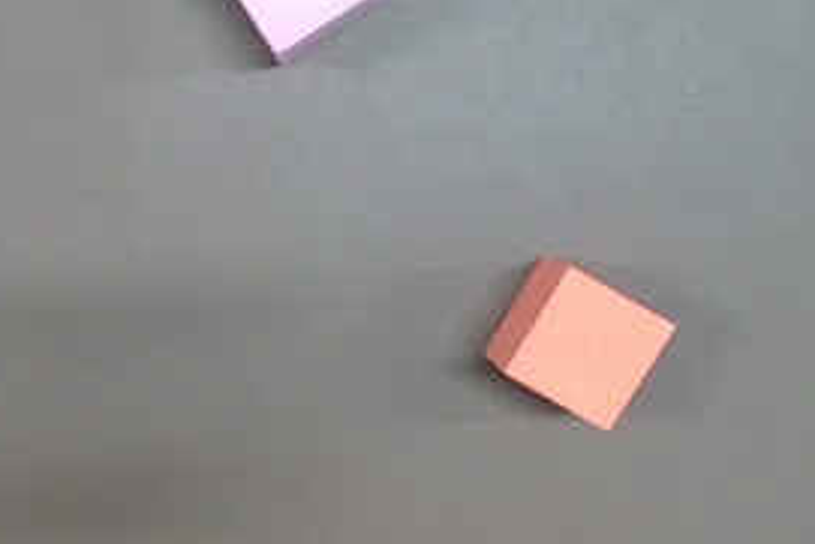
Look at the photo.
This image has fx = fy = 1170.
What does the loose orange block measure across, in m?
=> About 0.075 m
